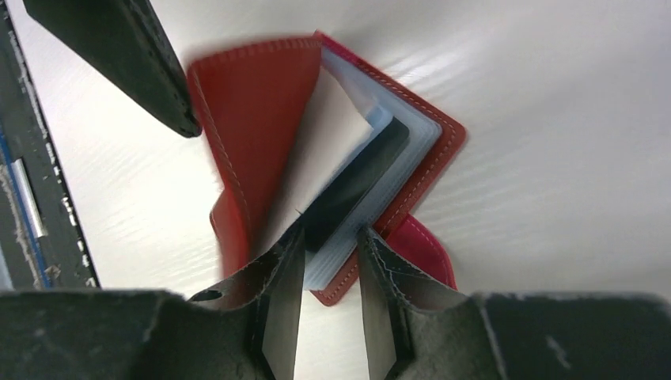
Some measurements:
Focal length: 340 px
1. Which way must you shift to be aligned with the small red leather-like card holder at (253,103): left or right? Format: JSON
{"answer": "left"}
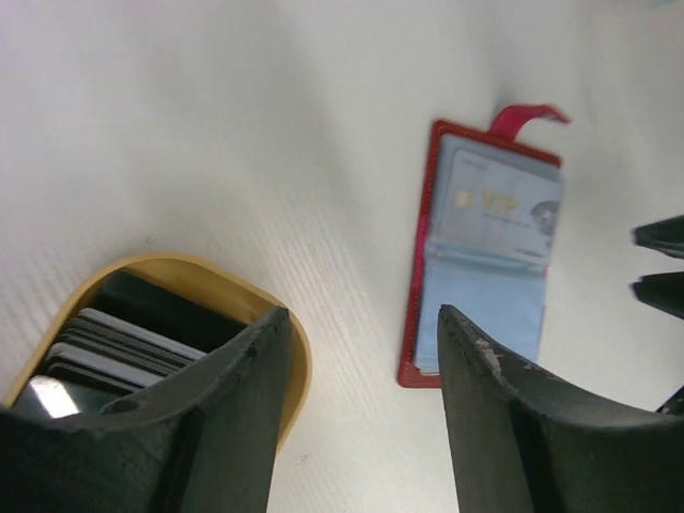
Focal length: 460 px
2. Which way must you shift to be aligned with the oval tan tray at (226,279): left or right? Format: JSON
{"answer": "left"}
